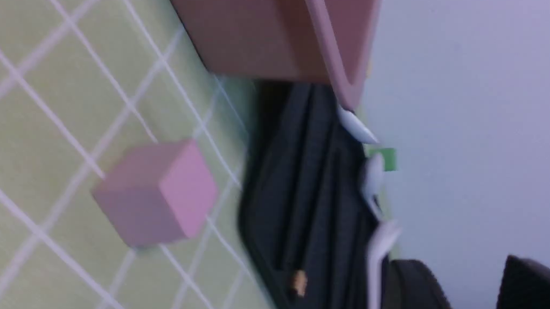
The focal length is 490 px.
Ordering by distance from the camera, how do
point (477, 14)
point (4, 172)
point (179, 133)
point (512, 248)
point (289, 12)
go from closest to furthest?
point (4, 172) → point (289, 12) → point (179, 133) → point (477, 14) → point (512, 248)

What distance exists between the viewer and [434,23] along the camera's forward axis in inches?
24.20

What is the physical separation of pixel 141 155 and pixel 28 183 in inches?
2.09

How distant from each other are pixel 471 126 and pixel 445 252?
300 mm

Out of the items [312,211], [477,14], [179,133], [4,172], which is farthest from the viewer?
[477,14]

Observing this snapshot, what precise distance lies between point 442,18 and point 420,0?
36mm

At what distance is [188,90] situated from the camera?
0.28 metres

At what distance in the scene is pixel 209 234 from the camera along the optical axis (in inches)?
11.22

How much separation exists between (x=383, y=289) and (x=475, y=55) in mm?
337

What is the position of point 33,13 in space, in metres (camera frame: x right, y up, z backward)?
(-0.091, 0.053, -0.187)

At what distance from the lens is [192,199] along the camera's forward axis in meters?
0.21

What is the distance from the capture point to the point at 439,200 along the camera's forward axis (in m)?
0.82

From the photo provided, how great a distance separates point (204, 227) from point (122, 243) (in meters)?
0.07

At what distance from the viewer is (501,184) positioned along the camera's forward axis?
0.76m

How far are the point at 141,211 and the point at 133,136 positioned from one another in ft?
0.15

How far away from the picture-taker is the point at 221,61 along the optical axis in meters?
0.29

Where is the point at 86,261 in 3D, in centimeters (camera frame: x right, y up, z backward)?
(-7.6, -4.3, -19.5)

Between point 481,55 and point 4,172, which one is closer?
point 4,172

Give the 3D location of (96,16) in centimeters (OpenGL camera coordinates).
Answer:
(-7.9, 6.1, -21.9)

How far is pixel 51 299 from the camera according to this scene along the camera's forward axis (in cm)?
17.8

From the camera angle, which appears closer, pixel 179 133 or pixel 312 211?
pixel 179 133

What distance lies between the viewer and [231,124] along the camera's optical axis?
1.067 ft

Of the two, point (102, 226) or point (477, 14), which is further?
point (477, 14)
